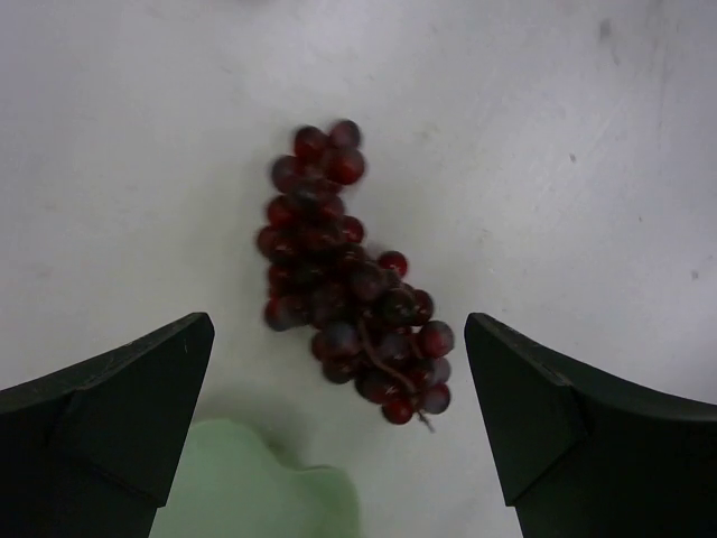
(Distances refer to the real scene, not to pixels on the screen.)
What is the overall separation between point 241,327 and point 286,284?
7.2 cm

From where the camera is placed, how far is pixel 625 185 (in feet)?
0.894

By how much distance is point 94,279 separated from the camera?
273 mm

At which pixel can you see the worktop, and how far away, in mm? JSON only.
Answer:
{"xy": [560, 135], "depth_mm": 260}

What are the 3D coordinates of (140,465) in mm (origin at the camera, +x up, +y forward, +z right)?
(-45, 103, -50)

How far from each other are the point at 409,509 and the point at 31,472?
0.331 metres

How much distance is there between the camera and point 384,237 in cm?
27.4

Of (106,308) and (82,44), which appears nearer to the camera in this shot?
(82,44)

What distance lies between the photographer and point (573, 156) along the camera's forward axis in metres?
0.265

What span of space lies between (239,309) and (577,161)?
231mm

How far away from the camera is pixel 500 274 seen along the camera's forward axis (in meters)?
0.286

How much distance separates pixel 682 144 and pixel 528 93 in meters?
0.106

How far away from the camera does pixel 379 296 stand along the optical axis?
0.219m

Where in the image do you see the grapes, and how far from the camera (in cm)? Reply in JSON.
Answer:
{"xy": [342, 297], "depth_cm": 21.7}

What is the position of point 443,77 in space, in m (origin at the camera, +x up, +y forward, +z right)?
(0.112, 0.247, 0.053)

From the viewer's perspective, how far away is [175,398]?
12.3 centimetres

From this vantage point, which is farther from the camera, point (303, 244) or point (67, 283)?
point (67, 283)

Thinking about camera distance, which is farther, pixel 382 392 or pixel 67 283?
pixel 67 283

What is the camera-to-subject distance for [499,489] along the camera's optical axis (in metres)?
0.344

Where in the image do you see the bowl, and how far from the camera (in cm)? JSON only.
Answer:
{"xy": [258, 488], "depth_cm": 25.1}
